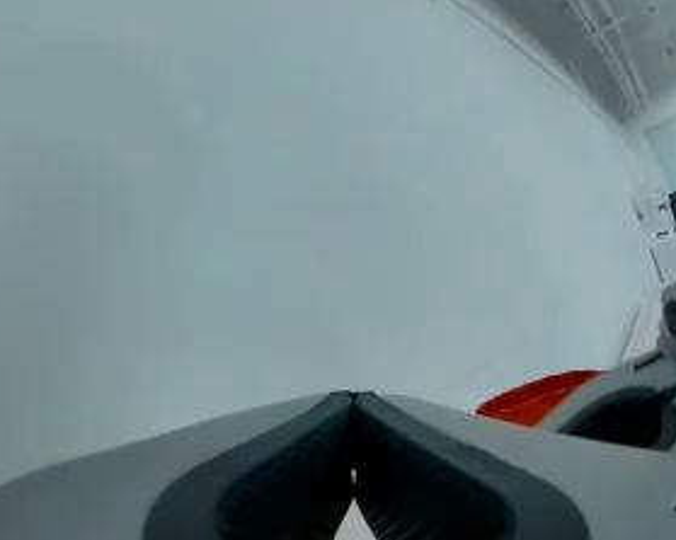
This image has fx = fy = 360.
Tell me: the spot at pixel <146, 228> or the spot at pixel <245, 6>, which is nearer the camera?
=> the spot at pixel <146, 228>
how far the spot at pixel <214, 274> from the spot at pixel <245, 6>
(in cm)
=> ~45.3 cm
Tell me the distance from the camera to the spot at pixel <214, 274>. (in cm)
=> ~37.3 cm
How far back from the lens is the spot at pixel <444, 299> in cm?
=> ~59.8 cm
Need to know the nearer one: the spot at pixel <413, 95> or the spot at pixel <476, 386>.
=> the spot at pixel <476, 386>
